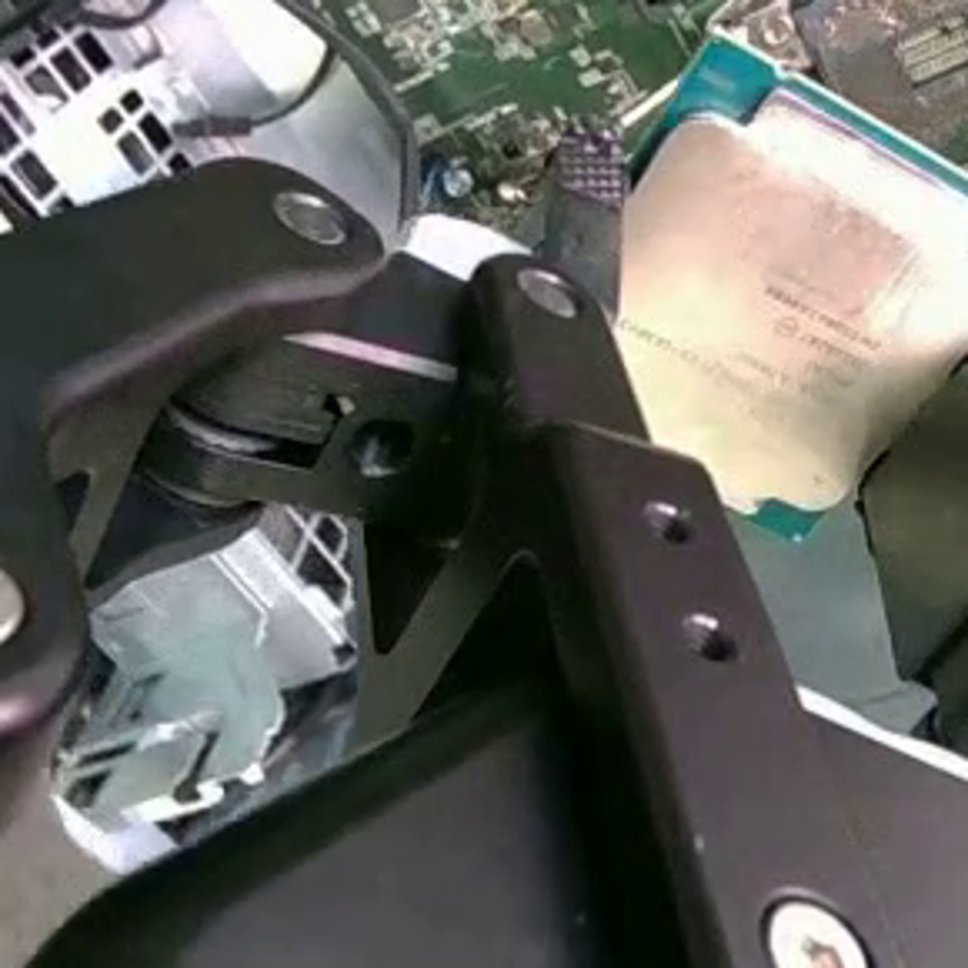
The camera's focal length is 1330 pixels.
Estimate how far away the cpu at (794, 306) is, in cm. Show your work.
True span: about 4.1 cm
Endpoints: (626, 204), (931, 389)
Span in the image = sqrt((931 - 626)^2 + (389 - 204)^2) = 357 px
Depth = focal length * true span / span in the image = 1330 * 4.1 / 357 = 15.3 cm
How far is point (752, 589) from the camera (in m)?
0.085
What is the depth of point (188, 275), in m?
0.091
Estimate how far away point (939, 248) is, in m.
0.142
